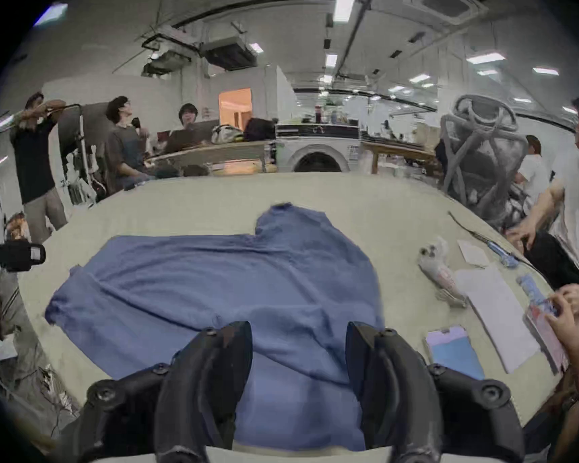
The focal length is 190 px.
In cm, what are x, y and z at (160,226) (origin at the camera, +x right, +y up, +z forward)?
(-36.7, 1.7, 47.0)

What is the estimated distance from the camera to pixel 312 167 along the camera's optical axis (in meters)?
1.340

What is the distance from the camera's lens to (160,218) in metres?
0.521

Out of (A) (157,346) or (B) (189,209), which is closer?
(A) (157,346)

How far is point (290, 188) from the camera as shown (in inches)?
28.74

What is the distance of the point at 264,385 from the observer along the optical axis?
5.77 inches

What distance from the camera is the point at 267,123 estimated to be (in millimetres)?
1187

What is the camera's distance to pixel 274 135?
4.053 ft

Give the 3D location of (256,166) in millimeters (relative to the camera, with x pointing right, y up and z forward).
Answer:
(-261, 506, 1428)

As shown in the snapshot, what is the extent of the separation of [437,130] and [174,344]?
1.781m

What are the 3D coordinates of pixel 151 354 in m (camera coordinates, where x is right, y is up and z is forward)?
(-0.170, -0.145, 0.160)

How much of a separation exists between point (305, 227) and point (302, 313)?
203 millimetres

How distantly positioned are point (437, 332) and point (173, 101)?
6911mm

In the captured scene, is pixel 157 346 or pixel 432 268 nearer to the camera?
pixel 157 346

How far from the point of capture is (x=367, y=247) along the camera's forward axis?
0.358 meters

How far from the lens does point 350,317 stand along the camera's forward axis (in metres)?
0.213

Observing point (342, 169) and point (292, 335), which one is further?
point (342, 169)

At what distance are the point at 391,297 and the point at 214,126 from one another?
1585 mm

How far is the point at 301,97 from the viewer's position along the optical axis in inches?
249.93

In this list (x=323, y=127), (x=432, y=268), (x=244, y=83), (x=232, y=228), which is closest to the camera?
(x=432, y=268)

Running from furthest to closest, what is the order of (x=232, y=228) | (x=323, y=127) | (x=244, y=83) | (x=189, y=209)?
(x=244, y=83), (x=323, y=127), (x=189, y=209), (x=232, y=228)

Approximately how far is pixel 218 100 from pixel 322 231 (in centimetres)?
672.5

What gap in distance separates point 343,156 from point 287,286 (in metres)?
1.215
